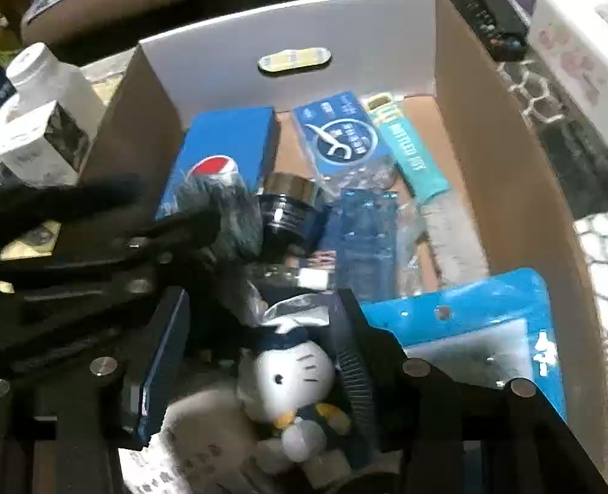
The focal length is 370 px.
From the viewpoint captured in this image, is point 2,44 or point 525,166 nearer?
point 525,166

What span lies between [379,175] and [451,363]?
0.147 metres

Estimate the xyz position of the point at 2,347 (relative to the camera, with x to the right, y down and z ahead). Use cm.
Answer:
(-7.6, 3.0, 7.1)

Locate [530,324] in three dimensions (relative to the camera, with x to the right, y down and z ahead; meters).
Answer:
(0.105, 0.039, 0.149)

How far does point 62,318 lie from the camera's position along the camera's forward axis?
0.086 m

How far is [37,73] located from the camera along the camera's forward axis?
20.2cm

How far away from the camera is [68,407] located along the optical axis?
6.1 centimetres

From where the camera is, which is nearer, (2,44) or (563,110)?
(563,110)

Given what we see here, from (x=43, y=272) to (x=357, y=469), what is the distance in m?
0.138

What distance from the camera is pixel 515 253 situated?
19.0 cm

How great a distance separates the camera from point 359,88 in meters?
0.310

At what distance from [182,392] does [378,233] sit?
15.5 centimetres

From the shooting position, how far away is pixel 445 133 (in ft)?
0.968

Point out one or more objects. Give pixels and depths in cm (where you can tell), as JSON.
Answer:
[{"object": "small clear bottle", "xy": [304, 277]}, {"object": "floss pack", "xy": [340, 147], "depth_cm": 26.3}, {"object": "open cardboard box", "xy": [498, 171], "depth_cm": 20.2}, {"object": "blue Pepsi carton", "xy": [231, 141], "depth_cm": 29.4}, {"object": "tissue box", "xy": [607, 68]}, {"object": "blue package", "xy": [480, 341], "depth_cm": 15.4}]

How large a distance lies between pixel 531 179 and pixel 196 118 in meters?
0.276

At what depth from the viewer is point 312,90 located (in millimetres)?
311

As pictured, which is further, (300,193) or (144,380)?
(300,193)

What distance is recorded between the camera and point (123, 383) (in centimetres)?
7.3
